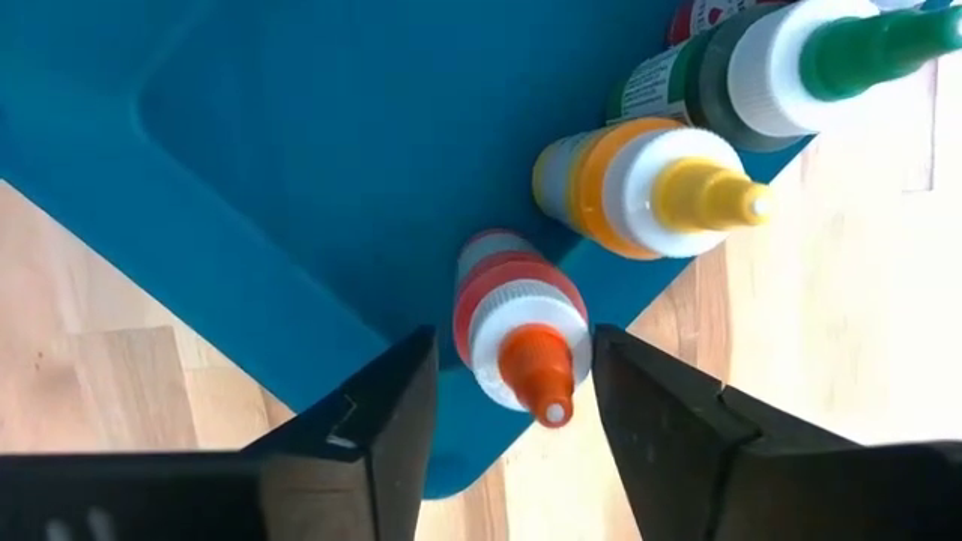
- Moving the yellow-topped bottle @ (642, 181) horizontally to reach the tray @ (275, 145): right or left?
= left
- So if the arm pushes the gripper 4 cm forward, do the fingertips end up past the tray @ (275, 145) or not? True or false?
= False
- up or down in the image to move the gripper toward the tray @ (275, 145)?
= up
- is the tray @ (275, 145) farther from the camera than the yellow-topped bottle or closer? one word please
= farther
